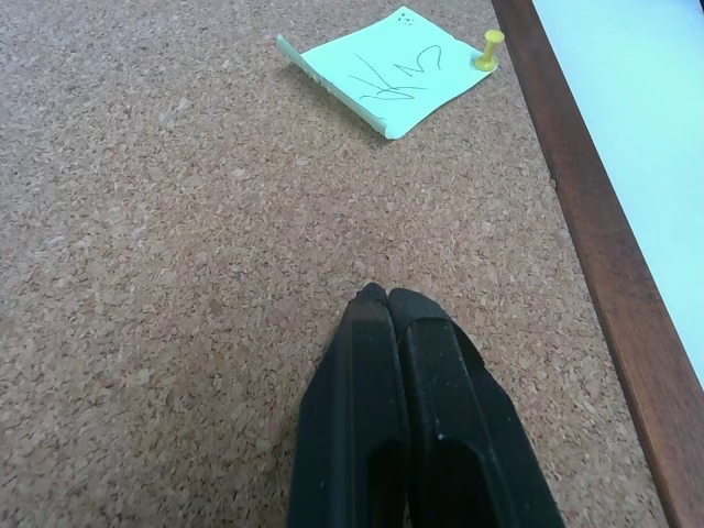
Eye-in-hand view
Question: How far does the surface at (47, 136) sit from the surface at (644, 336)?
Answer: About 17.3 centimeters apart.

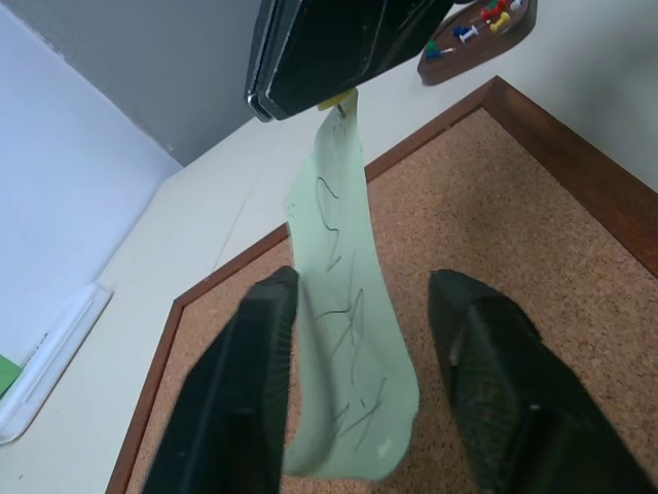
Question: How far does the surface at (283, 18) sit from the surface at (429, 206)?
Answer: About 15.1 centimeters apart.

